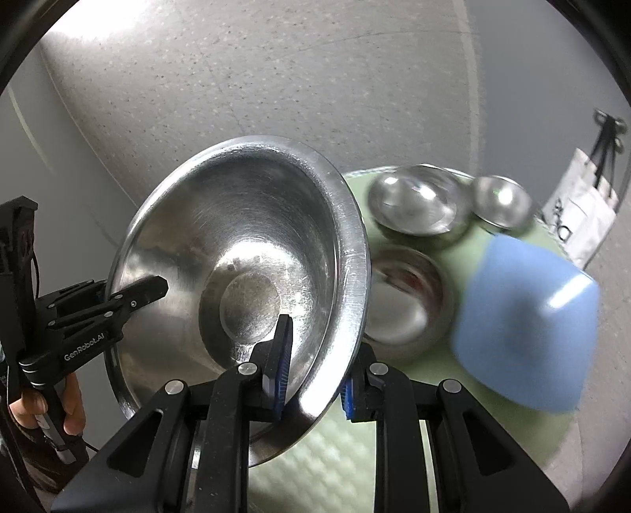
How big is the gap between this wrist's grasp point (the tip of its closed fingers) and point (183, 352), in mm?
126

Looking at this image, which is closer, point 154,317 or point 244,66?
point 154,317

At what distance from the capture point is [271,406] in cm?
6.5

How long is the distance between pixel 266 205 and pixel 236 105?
35.37 inches

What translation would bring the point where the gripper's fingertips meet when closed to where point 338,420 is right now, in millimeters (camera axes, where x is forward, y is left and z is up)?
(82, -29, -135)

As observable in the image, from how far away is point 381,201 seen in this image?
313mm

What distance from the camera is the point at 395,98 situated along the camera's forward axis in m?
0.854

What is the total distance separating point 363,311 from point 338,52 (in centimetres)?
103.4

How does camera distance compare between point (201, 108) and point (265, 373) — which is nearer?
point (265, 373)

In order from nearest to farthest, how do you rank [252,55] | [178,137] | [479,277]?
[479,277] → [252,55] → [178,137]

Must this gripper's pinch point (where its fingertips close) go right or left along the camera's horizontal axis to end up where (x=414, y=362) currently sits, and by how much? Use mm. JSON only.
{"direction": "right", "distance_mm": 108}

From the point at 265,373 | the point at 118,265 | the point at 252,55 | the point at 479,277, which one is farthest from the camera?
the point at 252,55

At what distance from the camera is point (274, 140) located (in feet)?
0.457

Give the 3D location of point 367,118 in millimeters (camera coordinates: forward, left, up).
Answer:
(922, -255, 618)

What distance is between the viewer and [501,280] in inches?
8.86

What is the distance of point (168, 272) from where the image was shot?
0.192 meters

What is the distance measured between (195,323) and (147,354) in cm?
5.4

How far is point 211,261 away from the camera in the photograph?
8.19 inches

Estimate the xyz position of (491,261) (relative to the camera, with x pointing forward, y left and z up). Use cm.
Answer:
(24.2, -23.1, -0.4)

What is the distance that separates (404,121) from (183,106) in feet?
3.230

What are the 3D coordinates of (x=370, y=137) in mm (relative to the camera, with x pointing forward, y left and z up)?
(989, -278, 558)

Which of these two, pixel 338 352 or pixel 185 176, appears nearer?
pixel 338 352

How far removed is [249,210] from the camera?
18.6 centimetres

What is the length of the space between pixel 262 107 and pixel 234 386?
1.022 metres

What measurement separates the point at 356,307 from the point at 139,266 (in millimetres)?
193

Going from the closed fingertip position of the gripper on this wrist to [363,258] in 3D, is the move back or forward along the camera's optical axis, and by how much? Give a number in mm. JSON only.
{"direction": "back", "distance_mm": 35}

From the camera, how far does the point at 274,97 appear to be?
2.658 feet
